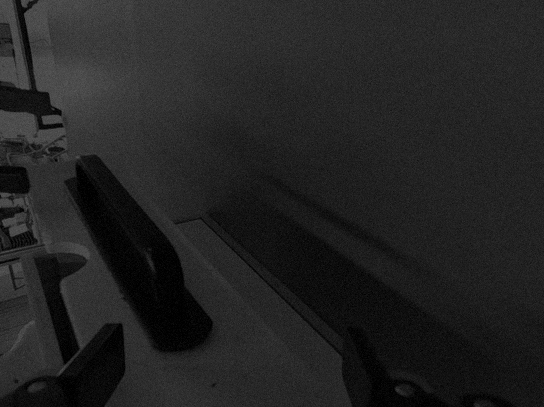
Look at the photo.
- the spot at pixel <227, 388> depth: 14.7 cm
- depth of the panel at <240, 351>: 16.3 cm
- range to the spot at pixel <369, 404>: 10.0 cm
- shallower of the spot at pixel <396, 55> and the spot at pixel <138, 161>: the spot at pixel <396, 55>
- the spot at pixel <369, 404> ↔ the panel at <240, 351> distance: 7.5 cm
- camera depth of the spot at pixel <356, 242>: 27.3 cm
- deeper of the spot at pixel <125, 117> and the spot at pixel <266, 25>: the spot at pixel <125, 117>
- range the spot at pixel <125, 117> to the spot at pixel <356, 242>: 54.1 cm
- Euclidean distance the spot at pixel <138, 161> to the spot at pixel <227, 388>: 57.2 cm
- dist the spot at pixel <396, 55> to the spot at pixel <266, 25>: 13.0 cm
